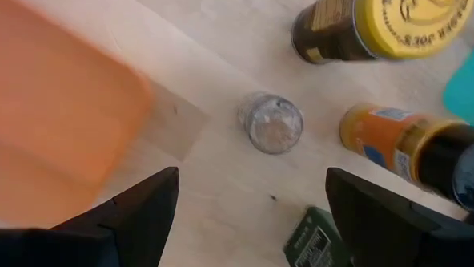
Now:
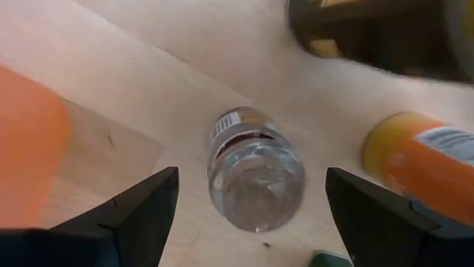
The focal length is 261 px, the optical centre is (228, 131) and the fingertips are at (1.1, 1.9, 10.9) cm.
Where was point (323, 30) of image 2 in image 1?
[312, 43]
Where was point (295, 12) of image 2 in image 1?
[297, 35]
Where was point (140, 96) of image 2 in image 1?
[197, 81]
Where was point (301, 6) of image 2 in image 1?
[300, 31]
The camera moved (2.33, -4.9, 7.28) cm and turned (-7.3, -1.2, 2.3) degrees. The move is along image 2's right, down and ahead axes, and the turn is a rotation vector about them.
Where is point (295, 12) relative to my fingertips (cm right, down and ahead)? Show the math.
Match in image 1: (297, 35)
Lens distortion: small
With the camera's turn undone = (297, 35) rotated by (7.3, 1.2, -2.3) degrees = (302, -9)
Shift in y = -9 - 12 = -21 px
Pixels from centre = -9 - 131 = -140 px
Depth = (focal length * move down - pixels from centre * move ahead) / shift = (261 * (-4.9) - (-140) * 7.28) / (-21) = (-1278.9 - (-1019.2)) / (-21) = -259.7 / (-21) = 12.4 cm
Right of the camera = (x - centre x) * depth / focal length = (295 - 228) * 12.4 / 261 = 3.2 cm
Down from the camera = (y - centre y) * depth / focal length = (12 - 131) * 12.4 / 261 = -5.7 cm
Offset = (right, down, depth) - fingertips = (3.2, -5.7, 12.4) - (1.1, 1.9, 10.9) = (2.1, -7.6, 1.5) cm
Between the fingers? no
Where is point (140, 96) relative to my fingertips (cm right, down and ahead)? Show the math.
Match in image 1: (197, 81)
Lens distortion: small
With the camera's turn undone = (197, 81) rotated by (7.3, 1.2, -2.3) degrees = (199, 47)
Shift in x = 199 - 140 = 59 px
Pixels from centre = 199 - 228 = -29 px
Depth = (focal length * move right - pixels from centre * move ahead) / shift = (261 * 2.33 - (-29) * 7.28) / 59 = (608.13 - (-211.12)) / 59 = 819.25 / 59 = 13.9 cm
Right of the camera = (x - centre x) * depth / focal length = (140 - 228) * 13.9 / 261 = -4.7 cm
Down from the camera = (y - centre y) * depth / focal length = (96 - 131) * 13.9 / 261 = -1.9 cm
Offset = (right, down, depth) - fingertips = (-4.7, -1.9, 13.9) - (1.1, 1.9, 10.9) = (-5.8, -3.8, 3.0) cm
Between the fingers? no
